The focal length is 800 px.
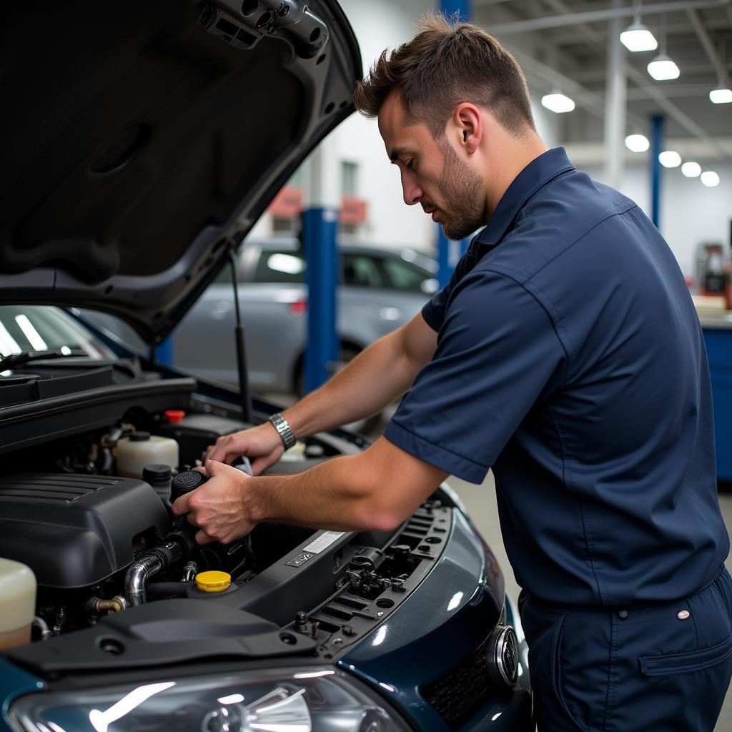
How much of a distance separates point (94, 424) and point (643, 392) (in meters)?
1.17

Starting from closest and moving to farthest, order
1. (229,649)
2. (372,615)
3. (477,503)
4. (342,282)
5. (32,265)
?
(229,649) < (372,615) < (32,265) < (477,503) < (342,282)

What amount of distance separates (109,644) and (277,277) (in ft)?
17.8

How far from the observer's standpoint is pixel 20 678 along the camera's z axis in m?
0.98

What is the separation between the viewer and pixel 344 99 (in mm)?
1964

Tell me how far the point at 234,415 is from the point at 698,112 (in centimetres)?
1901

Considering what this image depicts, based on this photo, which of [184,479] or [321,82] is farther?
[321,82]

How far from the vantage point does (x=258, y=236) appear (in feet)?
31.2

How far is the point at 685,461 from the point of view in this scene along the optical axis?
126cm

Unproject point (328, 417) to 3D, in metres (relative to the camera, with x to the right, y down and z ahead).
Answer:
(-0.09, 0.12, 1.92)

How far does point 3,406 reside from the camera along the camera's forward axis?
1.58 m

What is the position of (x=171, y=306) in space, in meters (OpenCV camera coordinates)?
(-0.56, -0.17, 2.33)

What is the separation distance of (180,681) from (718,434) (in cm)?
435

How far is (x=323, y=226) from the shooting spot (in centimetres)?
483

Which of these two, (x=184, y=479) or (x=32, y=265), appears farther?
(x=32, y=265)

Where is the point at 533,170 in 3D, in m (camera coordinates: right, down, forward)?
(0.28, -0.32, 1.33)

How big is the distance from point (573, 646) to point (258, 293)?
17.3 ft

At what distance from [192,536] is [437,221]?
2.39 feet

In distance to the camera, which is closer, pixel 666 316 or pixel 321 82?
pixel 666 316

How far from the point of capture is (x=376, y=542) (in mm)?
1656

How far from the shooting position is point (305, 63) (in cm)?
176

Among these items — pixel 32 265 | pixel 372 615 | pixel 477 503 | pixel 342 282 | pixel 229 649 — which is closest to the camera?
pixel 229 649

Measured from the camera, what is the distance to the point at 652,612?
4.07ft
